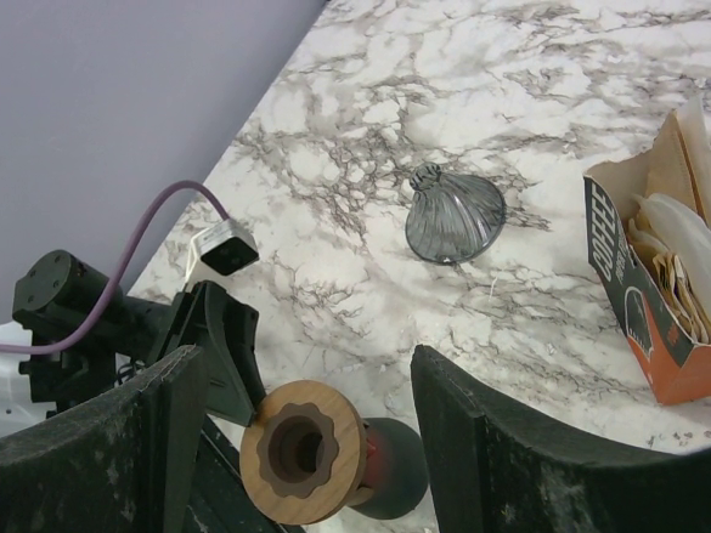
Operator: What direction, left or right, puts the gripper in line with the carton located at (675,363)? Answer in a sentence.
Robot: The carton located at (675,363) lies to the gripper's right.
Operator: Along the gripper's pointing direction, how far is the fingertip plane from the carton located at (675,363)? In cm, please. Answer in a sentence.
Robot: Moving straight along its axis, the tool tip reaches the level of the carton located at (675,363) after 6.9 centimetres.
